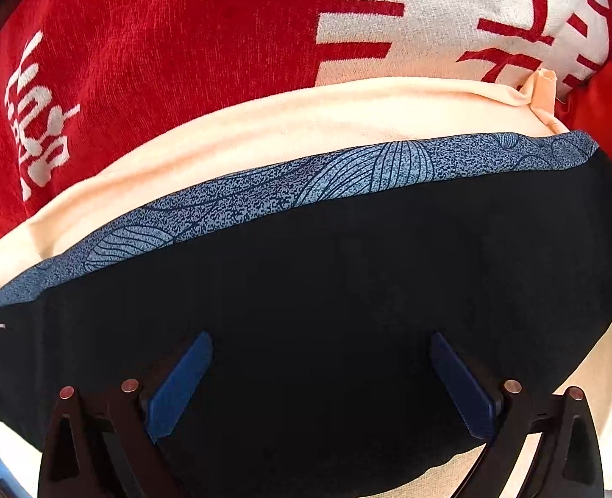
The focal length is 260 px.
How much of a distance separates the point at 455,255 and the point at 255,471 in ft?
0.524

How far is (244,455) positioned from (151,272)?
122mm

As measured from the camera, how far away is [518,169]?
0.501 ft

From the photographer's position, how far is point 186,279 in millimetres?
145

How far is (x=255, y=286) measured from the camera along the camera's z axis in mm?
139

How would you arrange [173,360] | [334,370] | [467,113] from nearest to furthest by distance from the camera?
1. [173,360]
2. [334,370]
3. [467,113]

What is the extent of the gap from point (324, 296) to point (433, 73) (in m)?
0.208

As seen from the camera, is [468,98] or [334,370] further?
[468,98]

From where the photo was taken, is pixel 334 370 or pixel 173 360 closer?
pixel 173 360

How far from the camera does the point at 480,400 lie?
0.060 meters

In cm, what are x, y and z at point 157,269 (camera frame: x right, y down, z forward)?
(-9.5, 1.2, 14.9)

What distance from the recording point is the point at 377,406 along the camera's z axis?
0.345ft

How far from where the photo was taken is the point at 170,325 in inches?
5.31

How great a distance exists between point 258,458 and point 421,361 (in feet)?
0.314

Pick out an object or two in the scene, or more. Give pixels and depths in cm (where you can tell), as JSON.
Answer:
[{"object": "black pants", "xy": [338, 296], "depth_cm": 13.2}, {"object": "blue patterned waistband", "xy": [309, 186], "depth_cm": 15.6}, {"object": "red blanket", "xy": [147, 50]}, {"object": "cream garment", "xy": [274, 134], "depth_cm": 17.4}]

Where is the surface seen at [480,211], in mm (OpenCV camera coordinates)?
(113, -25, 142)

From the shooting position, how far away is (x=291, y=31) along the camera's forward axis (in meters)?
0.130

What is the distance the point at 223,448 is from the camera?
10.1 centimetres
